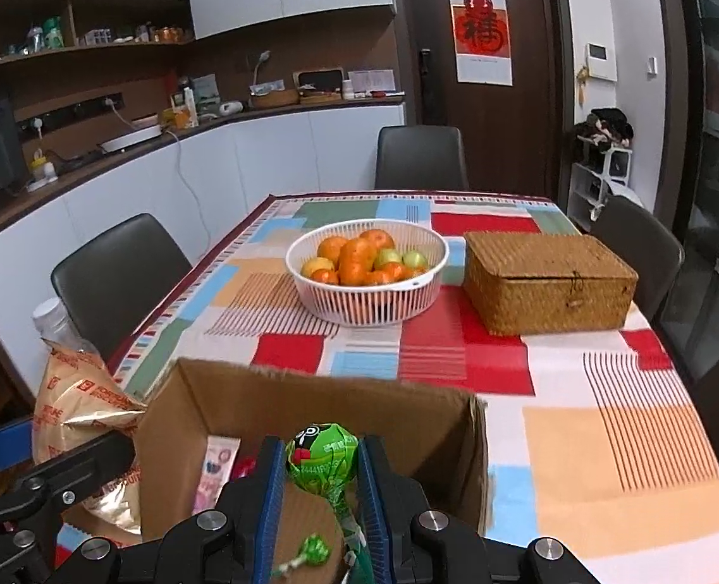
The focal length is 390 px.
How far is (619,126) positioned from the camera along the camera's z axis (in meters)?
1.627

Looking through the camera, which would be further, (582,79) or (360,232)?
(582,79)

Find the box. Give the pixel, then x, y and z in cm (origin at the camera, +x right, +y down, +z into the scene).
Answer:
(417, 419), at (4.1, 8.7, 25.7)

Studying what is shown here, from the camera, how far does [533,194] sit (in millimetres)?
2309

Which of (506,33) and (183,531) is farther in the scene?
(506,33)

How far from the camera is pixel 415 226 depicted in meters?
0.700

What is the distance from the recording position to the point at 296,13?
60.51 inches

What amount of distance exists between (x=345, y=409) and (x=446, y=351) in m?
0.268

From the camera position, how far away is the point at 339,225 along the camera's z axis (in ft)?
2.388

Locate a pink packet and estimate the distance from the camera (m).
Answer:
(217, 469), 0.294 m

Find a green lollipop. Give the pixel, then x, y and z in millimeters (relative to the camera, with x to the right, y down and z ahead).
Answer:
(320, 460), at (-11, 51, 109)

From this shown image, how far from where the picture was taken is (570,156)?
1971mm

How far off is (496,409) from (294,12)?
193.2 centimetres

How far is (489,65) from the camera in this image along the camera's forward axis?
194.4cm

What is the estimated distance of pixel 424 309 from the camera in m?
0.583

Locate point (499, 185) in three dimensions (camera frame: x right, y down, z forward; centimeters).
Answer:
(90.1, -69.5, 232.9)

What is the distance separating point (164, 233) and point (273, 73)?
1493 mm

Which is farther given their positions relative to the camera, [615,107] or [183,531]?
[615,107]

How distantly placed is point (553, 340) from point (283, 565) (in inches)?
17.60

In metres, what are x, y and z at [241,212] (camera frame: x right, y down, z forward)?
(-0.631, -0.443, 2.028)
